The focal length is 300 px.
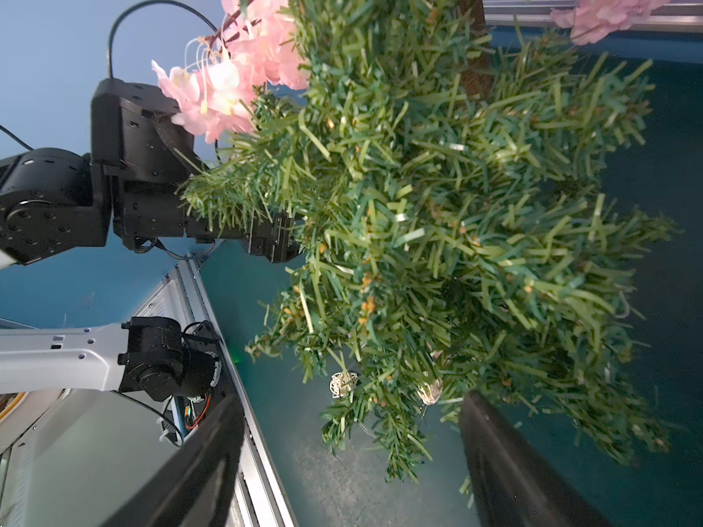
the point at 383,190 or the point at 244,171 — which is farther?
the point at 244,171

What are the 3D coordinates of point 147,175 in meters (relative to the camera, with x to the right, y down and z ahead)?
(-0.166, -0.067, 0.232)

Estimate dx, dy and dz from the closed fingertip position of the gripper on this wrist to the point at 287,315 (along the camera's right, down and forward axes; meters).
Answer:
(-0.032, -0.026, 0.037)

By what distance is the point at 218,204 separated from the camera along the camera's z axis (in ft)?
0.541

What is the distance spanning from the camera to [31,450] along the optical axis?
632mm

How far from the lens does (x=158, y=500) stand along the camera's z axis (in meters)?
0.066

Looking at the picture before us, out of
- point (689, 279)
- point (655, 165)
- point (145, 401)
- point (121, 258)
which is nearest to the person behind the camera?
point (689, 279)

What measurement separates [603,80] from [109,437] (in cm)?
79.0

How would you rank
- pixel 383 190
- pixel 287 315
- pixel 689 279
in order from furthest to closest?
pixel 689 279 → pixel 287 315 → pixel 383 190

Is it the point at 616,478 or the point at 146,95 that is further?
the point at 616,478

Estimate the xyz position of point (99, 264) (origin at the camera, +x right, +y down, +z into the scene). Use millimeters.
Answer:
(-544, 1, 620)

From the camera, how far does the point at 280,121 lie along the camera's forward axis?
0.120 m

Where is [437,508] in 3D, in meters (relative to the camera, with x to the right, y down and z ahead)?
(0.084, 0.225, 0.303)

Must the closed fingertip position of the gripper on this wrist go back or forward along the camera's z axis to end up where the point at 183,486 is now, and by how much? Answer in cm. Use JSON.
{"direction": "back", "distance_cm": 2.4}

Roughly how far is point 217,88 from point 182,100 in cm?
3.1

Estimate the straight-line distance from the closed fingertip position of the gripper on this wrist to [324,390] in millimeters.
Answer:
336

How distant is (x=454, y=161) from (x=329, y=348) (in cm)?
9.8

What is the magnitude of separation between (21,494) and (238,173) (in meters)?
0.874

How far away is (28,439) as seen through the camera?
656 millimetres

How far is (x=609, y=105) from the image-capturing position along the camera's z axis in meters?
0.114

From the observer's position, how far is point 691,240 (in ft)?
1.010

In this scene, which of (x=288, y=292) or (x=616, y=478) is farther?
(x=616, y=478)

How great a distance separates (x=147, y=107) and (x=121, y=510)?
0.240m

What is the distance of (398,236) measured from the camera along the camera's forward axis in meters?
0.108

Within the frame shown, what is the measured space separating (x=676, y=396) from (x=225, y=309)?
1.998 ft

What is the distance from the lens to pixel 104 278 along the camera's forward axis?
0.639 meters

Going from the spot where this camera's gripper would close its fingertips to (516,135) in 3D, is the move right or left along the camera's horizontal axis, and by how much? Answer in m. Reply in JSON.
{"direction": "right", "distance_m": 0.061}
